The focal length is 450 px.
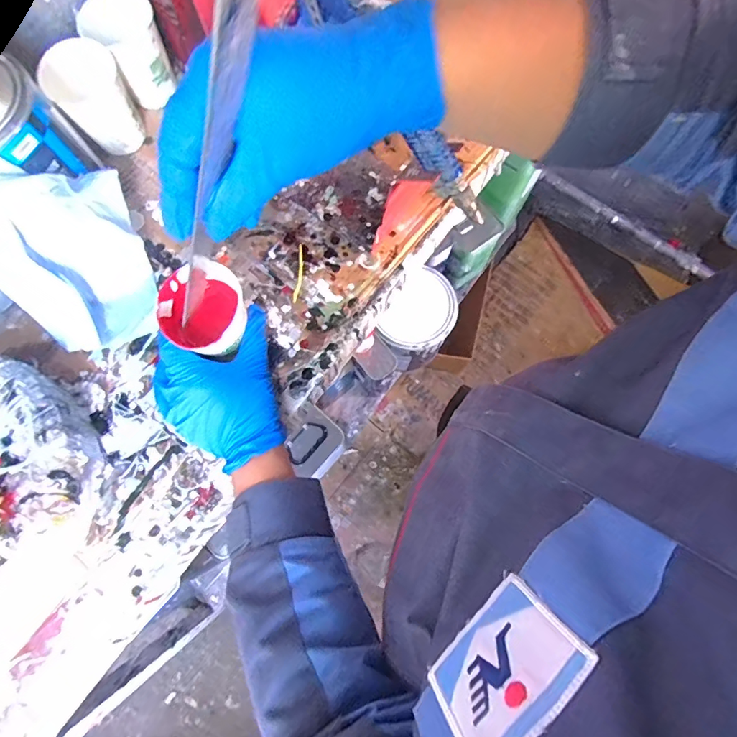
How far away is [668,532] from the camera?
186 mm

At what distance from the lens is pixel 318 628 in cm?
30.2

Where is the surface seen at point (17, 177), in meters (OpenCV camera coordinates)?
(-0.295, -0.160, 0.383)

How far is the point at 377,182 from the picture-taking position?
50.1cm

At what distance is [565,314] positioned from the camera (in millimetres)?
1395

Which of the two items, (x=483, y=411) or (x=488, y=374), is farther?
(x=488, y=374)

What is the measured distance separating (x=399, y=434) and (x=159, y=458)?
3.078 feet

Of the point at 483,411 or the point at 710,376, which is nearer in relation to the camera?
the point at 710,376

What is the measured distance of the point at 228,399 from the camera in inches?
14.93

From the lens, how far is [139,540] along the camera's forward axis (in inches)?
16.53

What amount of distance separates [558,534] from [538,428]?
0.063 m

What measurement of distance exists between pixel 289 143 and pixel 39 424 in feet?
1.009

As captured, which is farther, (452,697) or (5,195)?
(5,195)

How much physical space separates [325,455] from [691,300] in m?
0.664

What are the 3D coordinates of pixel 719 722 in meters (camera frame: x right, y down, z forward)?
(0.104, 0.105, 0.134)

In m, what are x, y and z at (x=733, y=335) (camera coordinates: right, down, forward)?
(0.175, -0.016, 0.219)

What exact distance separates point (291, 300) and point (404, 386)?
914mm

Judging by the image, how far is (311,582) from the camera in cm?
32.2

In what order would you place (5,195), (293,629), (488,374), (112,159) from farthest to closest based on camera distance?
1. (488,374)
2. (112,159)
3. (5,195)
4. (293,629)

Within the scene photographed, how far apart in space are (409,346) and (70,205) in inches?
21.36

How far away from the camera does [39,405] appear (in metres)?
0.374

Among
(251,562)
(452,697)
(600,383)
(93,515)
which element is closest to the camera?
(452,697)

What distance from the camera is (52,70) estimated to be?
440mm
